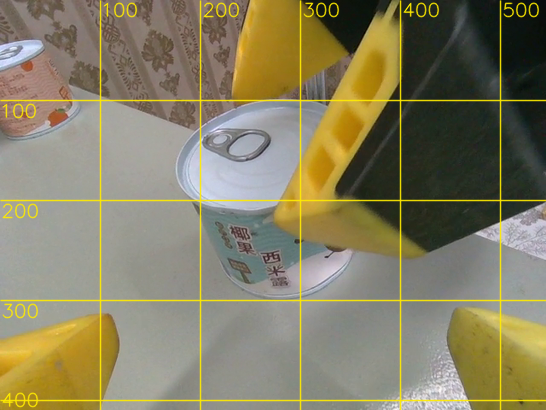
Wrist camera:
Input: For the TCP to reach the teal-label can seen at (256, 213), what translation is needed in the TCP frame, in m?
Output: The move is 0.009 m left, 0.017 m up and 0.036 m forward.
